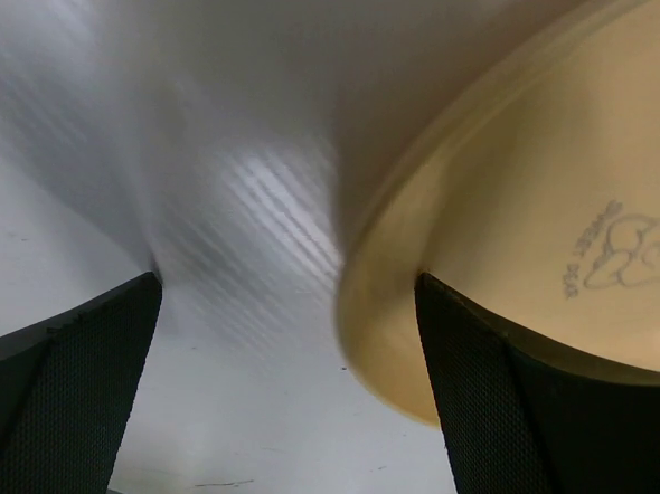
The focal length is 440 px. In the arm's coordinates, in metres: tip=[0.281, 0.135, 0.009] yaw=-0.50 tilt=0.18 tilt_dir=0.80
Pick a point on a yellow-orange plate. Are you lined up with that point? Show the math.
Yellow-orange plate: at (526, 237)
Going straight down, the gripper lands at: (284, 278)
Gap right in the image ≈ 0.072 m
Gap up in the image ≈ 0.025 m
Image right, in the arm's axes = (cos(yaw), sin(yaw)) = (cos(-0.50), sin(-0.50)) = (0.878, -0.479)
Image up, in the arm's axes = (-sin(yaw), cos(yaw)) = (0.479, 0.878)
Move = gap right · image right + gap up · image up = 0.072 · (0.878, -0.479) + 0.025 · (0.479, 0.878) = (0.075, -0.013) m
New position = tip + move = (0.281, 0.135) + (0.075, -0.013) = (0.356, 0.122) m
Length of the move = √(0.075² + (-0.013)²) = 0.076 m
Lined up (within 0.02 m)? 0.076 ≥ 0.02, so no
